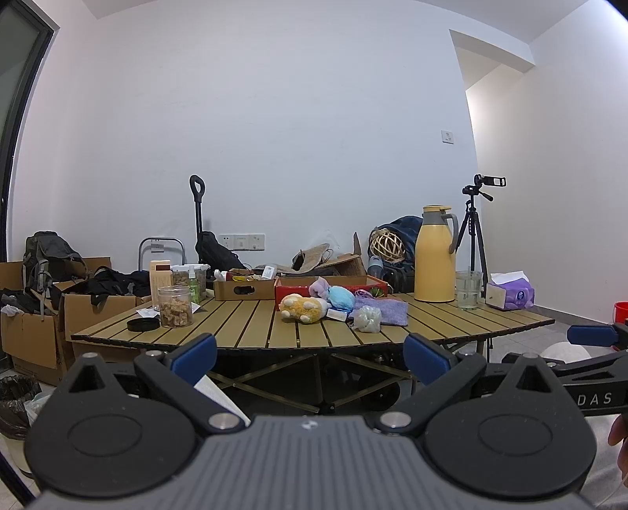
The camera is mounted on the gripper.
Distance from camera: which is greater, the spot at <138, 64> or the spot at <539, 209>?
the spot at <539, 209>
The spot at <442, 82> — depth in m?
1.62 m
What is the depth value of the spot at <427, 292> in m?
0.87 m
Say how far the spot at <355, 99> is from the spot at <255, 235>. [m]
1.03 m
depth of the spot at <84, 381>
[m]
0.07 m
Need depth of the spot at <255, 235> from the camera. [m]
1.58 m
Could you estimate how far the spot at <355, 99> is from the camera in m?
1.59 m
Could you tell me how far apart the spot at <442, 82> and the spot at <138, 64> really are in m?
2.14 m
